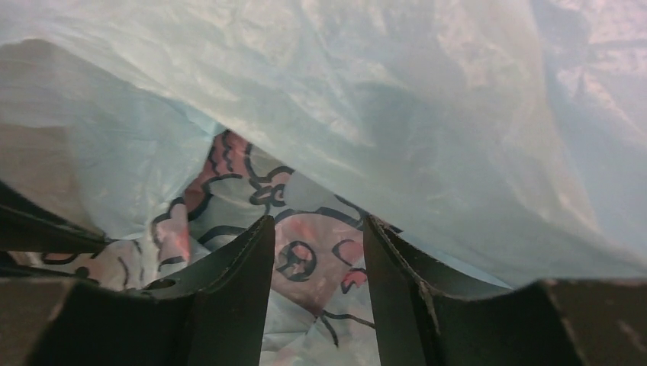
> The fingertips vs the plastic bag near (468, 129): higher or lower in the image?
lower
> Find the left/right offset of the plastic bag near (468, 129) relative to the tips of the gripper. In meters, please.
right by 0.077 meters
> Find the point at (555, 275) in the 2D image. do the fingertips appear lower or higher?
higher
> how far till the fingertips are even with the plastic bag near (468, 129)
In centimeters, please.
around 4.9 centimeters
